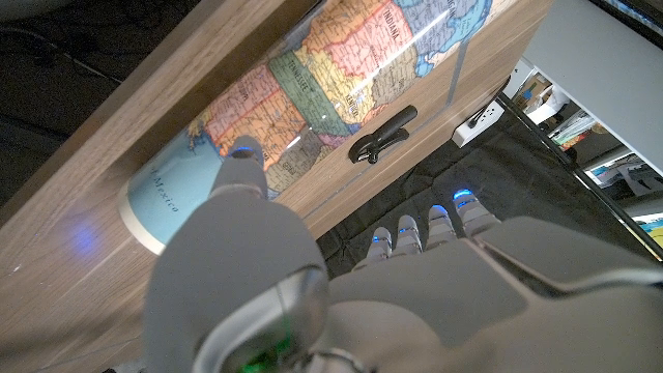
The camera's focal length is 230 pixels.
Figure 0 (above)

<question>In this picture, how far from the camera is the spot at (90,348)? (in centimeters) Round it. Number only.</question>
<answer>54</answer>
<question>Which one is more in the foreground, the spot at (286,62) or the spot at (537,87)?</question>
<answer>spot at (286,62)</answer>
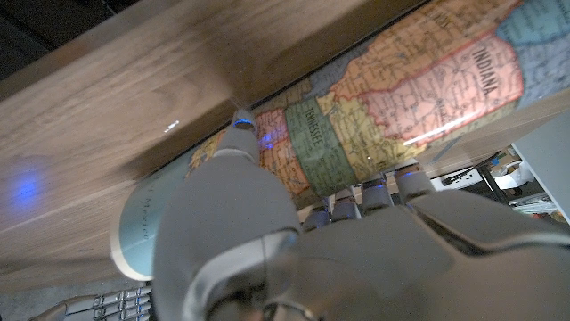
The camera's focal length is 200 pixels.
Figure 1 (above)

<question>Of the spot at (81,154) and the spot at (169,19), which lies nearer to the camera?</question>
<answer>spot at (169,19)</answer>
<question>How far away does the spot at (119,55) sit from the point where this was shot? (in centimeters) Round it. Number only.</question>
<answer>11</answer>
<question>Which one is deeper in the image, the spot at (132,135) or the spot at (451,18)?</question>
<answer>spot at (132,135)</answer>
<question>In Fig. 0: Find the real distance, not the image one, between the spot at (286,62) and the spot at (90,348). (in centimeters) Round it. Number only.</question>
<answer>78</answer>
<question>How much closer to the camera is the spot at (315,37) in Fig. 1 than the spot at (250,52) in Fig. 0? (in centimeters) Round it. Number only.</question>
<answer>8</answer>
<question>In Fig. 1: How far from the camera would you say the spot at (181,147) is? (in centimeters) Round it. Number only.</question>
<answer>20</answer>
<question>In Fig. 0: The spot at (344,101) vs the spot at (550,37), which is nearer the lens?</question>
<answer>spot at (344,101)</answer>
